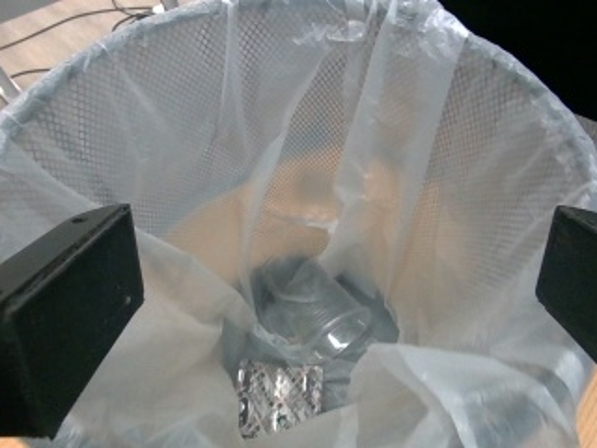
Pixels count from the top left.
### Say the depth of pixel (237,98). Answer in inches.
9.7 in.

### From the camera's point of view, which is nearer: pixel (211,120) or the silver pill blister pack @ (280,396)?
Pixel (211,120).

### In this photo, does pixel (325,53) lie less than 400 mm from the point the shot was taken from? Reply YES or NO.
YES.

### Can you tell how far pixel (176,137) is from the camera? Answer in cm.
24.0 cm.

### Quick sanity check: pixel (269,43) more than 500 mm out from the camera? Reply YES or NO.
NO.

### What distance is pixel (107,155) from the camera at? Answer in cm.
20.8 cm.

